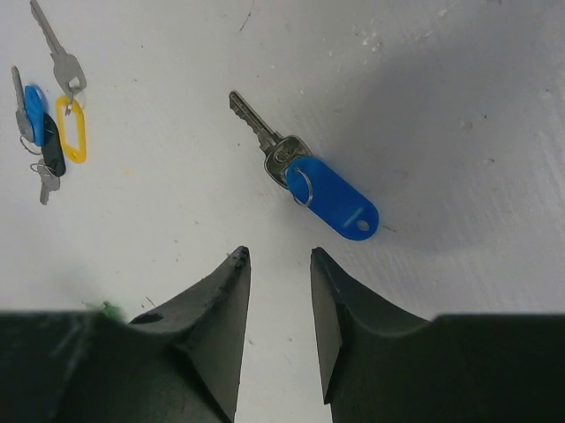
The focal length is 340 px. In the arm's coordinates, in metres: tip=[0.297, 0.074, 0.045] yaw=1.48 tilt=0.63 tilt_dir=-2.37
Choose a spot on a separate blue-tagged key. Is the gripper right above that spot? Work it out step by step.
Separate blue-tagged key: pixel (311, 182)
Going straight down, the gripper lands at: (308, 225)
Offset right in the image: about 0.002 m
Offset up in the image: about 0.025 m
Image right, in the arm's axes = (cos(yaw), sin(yaw)) = (cos(1.48), sin(1.48)) = (0.091, 0.996)
Image up, in the arm's axes = (-sin(yaw), cos(yaw)) = (-0.996, 0.091)
Move = offset right * image right + offset up * image up = 0.002 * (0.091, 0.996) + 0.025 * (-0.996, 0.091) = (-0.025, 0.004) m
Target = tip + move = (0.297, 0.074) + (-0.025, 0.004) = (0.272, 0.078) m
Distance to move = sqrt((-0.025)^2 + 0.004^2) = 0.025 m
Lined up (within 0.02 m)? 0.025 >= 0.02, so no
